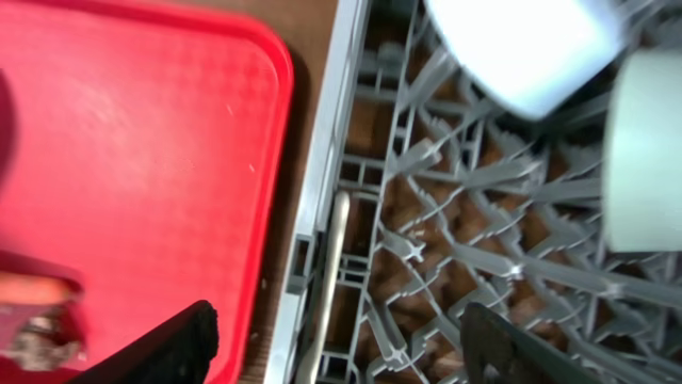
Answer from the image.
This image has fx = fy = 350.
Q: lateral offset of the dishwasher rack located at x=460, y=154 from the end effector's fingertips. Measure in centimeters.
9.1 centimetres right
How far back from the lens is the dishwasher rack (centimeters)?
Approximately 25.7 centimetres
